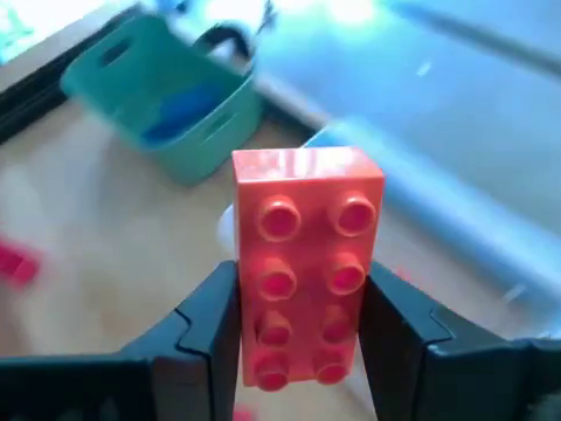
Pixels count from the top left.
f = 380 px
For this image, determine the depth of the spot at <400, 345>. 0.071 meters
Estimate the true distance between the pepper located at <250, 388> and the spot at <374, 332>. No pepper in view, so I can't say.
Find a red block. Give the pixel, then the depth in m. <306, 235>, 0.086 meters
How far are the spot at <2, 194> and the spot at <299, 281> from each other? 0.480 meters
